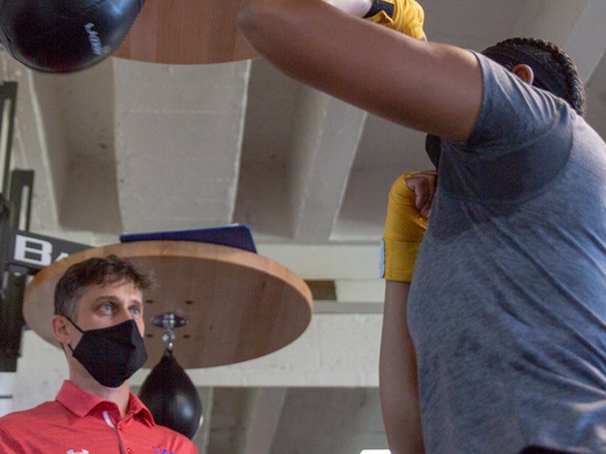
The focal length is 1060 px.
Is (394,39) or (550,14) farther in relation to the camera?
(550,14)

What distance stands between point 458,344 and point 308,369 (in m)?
3.63

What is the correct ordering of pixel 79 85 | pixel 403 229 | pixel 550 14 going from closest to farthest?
pixel 403 229 → pixel 550 14 → pixel 79 85

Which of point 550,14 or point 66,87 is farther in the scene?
point 66,87

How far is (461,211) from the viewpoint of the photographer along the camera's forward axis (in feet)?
3.41

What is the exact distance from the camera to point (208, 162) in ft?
13.1

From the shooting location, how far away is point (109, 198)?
473 centimetres

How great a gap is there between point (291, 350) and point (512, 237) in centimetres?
363

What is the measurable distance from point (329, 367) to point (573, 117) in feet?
11.8

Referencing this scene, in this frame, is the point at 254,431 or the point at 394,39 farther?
the point at 254,431

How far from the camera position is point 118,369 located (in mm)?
2068

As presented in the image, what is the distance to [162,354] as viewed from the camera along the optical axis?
318cm

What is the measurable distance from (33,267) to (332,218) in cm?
174

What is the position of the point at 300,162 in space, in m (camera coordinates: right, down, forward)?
(-0.01, -0.27, 4.42)

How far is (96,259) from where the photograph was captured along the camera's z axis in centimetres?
233

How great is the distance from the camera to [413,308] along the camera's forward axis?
1.05 metres

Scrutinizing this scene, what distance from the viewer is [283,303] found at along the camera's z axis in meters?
2.82

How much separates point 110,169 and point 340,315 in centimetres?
122

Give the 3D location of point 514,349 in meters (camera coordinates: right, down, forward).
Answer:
(0.18, 0.10, 0.92)

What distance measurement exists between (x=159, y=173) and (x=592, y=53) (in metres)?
1.62

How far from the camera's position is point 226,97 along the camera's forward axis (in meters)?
3.59

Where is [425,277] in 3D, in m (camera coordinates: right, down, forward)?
(0.12, 0.05, 1.04)

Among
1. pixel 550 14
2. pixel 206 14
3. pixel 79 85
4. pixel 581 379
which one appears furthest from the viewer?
pixel 79 85
